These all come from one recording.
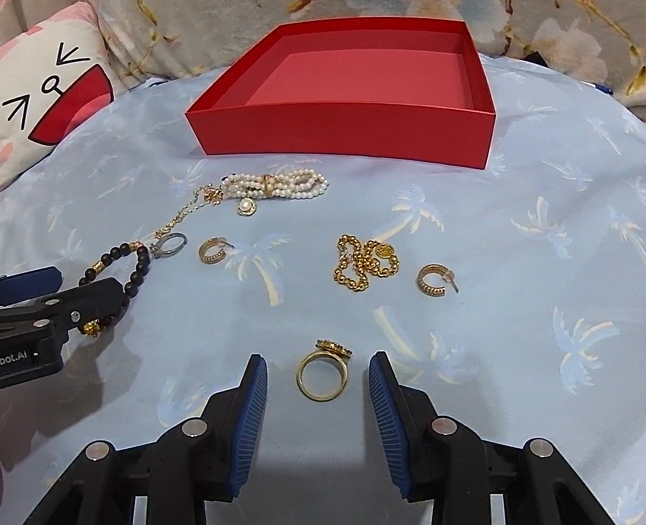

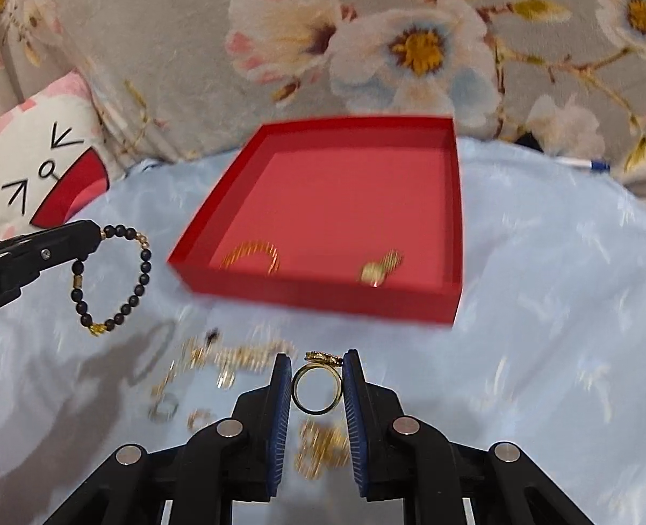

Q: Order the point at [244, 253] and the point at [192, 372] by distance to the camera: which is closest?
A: point at [192, 372]
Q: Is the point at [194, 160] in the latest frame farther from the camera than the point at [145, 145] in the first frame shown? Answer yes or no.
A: Yes
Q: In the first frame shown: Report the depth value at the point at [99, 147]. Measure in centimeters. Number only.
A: 37.4
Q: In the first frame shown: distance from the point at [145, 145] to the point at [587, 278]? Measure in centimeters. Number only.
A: 42.4
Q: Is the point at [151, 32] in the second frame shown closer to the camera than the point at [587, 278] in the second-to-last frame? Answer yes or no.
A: No
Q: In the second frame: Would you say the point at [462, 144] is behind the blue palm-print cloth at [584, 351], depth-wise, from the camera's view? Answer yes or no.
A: Yes
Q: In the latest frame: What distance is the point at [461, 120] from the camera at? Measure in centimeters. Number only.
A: 39.9
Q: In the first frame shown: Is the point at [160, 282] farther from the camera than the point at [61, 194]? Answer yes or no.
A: No
